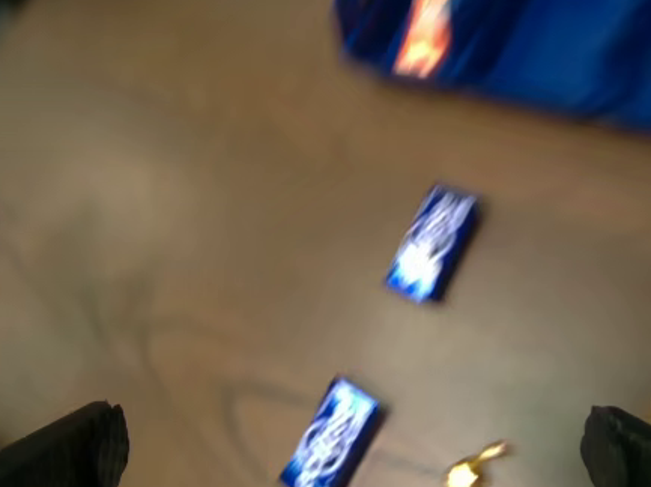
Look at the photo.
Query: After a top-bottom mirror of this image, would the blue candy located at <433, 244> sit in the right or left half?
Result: right
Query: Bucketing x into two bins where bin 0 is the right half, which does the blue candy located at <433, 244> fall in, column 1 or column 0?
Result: column 0
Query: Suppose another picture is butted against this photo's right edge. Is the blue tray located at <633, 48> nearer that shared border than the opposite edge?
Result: yes
